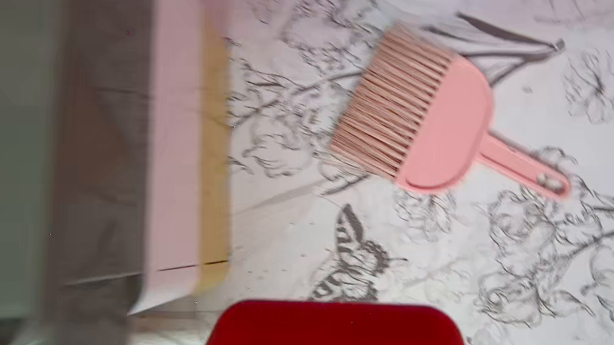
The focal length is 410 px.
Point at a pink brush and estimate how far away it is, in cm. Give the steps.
Position in the image: (413, 125)
Edges: (359, 84), (568, 193)
Size in pixels = √((568 − 359)² + (193 − 84)²) = 236 px
Actual size ≈ 19.4 cm
Depth = focal length × actual size / size in pixels = 410 × 19.4 / 236 = 33.7 cm
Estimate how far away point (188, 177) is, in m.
0.26
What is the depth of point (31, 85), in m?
0.14
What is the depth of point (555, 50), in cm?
36.7
